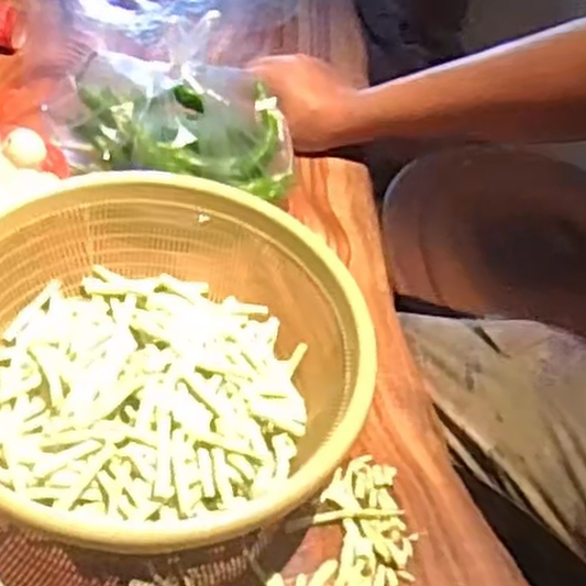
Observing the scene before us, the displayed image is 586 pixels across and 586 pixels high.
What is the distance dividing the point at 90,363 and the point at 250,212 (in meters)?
0.173

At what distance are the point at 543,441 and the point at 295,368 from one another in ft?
1.069

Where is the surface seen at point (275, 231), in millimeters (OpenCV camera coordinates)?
(-16, -47, 658)

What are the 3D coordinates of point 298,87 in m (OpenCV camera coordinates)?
(0.002, -0.212, 0.886)

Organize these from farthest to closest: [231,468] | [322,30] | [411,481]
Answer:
[322,30] > [411,481] > [231,468]

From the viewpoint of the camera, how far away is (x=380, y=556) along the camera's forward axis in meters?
0.602

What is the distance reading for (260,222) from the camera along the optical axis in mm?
662

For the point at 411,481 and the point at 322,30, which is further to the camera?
the point at 322,30

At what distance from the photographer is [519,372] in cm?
90.9

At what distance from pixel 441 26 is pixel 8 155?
5.620 feet

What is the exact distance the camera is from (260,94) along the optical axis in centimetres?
84.0

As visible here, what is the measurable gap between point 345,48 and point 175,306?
21.02 inches

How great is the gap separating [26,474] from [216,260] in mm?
271

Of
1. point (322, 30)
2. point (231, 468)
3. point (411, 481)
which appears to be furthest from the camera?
point (322, 30)

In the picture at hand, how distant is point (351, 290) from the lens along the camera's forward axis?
24.31 inches

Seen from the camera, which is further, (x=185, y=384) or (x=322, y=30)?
(x=322, y=30)

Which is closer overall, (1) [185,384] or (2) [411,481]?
(1) [185,384]

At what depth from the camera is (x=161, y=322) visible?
2.186ft

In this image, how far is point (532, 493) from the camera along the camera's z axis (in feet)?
2.747

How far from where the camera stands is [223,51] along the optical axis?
3.512 feet

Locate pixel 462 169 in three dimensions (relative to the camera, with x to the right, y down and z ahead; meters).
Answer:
(0.249, -0.184, 1.334)

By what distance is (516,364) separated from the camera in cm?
91.6

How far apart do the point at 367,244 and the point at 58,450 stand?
0.389 m
